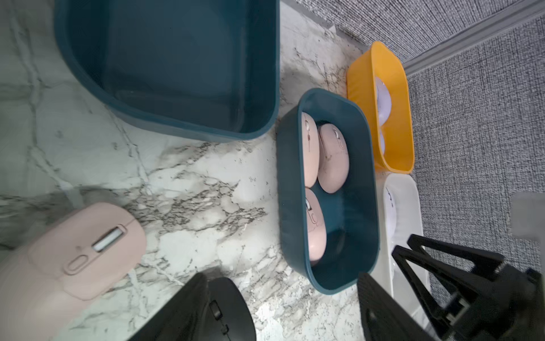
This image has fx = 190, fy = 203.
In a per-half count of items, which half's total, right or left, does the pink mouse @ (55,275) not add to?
right
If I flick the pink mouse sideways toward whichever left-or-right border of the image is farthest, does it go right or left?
right
